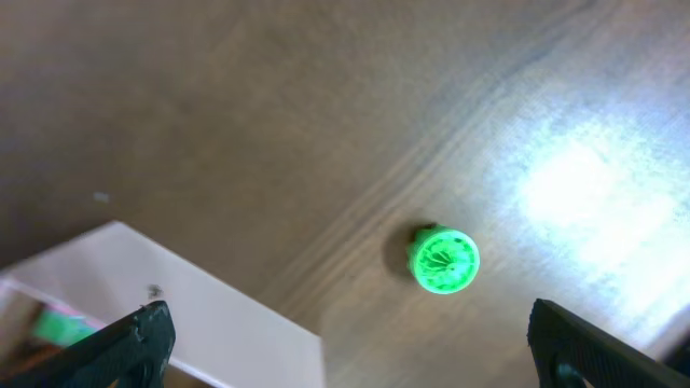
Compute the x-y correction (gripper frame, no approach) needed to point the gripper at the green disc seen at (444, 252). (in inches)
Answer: 3.0 in right and 3.2 in down
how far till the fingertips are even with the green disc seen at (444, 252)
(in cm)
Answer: 15.2 cm
